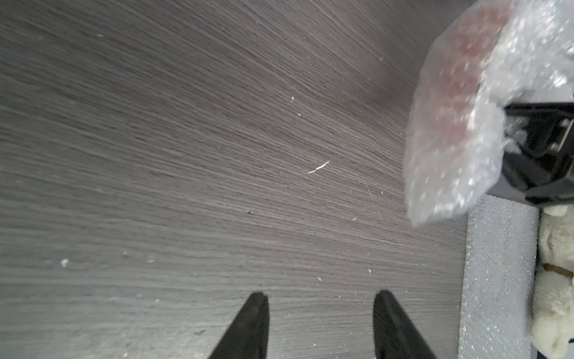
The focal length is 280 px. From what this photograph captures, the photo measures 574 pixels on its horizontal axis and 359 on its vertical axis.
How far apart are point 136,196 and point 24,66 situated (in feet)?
0.24

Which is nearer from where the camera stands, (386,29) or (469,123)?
(469,123)

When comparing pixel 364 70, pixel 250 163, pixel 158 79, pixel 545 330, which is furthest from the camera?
pixel 545 330

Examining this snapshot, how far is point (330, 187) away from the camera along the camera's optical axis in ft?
0.77

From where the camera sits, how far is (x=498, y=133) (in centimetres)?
16.5

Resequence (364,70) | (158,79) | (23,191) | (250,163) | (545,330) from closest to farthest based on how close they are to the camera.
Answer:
1. (23,191)
2. (158,79)
3. (250,163)
4. (364,70)
5. (545,330)

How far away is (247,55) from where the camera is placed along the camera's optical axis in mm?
186

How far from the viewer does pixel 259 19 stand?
0.617 ft

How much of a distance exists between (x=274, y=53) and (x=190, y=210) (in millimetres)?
114

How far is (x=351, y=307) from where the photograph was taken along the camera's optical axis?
0.839 feet

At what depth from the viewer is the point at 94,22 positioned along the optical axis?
0.14 m

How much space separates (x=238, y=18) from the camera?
180 mm

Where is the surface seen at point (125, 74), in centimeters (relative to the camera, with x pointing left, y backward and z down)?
(8.4, -15.2, -5.2)

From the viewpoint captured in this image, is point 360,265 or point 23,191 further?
point 360,265

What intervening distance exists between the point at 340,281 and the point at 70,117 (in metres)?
0.21

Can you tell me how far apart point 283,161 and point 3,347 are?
0.16 metres

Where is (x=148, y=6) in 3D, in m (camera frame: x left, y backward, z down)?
(0.076, -0.153, -0.089)

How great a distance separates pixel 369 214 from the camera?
0.857 ft

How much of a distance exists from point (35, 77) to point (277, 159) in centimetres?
13.1

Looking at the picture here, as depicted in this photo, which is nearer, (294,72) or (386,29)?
(294,72)

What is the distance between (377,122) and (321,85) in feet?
0.24

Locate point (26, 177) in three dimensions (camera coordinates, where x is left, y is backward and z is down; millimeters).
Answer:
(116, -138, -2)

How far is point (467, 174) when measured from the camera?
160mm
